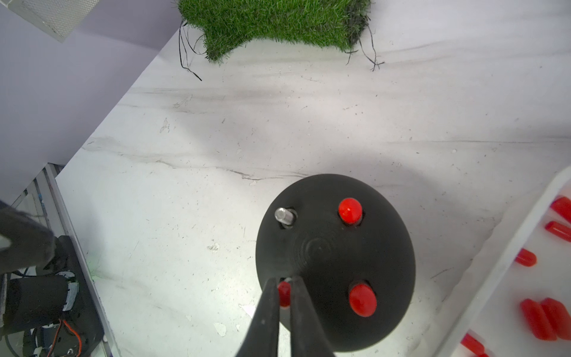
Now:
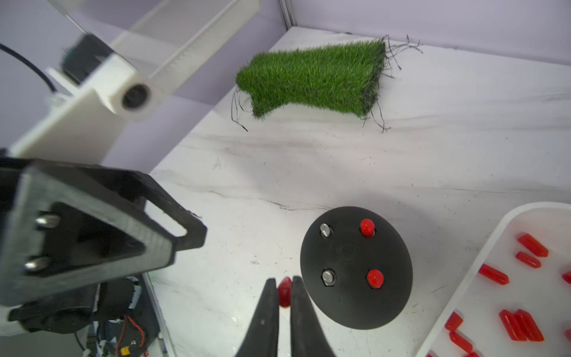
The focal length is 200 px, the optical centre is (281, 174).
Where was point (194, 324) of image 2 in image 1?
[143, 325]
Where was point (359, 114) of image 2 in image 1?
[343, 46]
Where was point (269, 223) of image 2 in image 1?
[229, 198]
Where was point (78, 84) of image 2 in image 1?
out of view
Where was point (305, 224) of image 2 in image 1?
[273, 197]
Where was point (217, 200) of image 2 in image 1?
[166, 172]
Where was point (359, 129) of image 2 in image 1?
[343, 68]
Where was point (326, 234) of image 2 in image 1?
[287, 222]
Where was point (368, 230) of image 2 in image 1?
[352, 217]
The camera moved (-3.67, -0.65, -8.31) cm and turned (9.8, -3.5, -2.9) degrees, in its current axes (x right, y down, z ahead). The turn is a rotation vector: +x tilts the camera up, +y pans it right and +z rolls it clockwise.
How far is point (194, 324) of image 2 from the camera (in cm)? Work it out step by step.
Same point in image 1: (143, 325)
Lens distortion: small, but non-square pixels can throw off triangulation
Estimated depth ~ 32.2 cm
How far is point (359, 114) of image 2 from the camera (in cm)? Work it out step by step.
Same point in image 1: (343, 46)
Lens distortion: small, but non-square pixels can throw off triangulation
Estimated depth ~ 38.3 cm
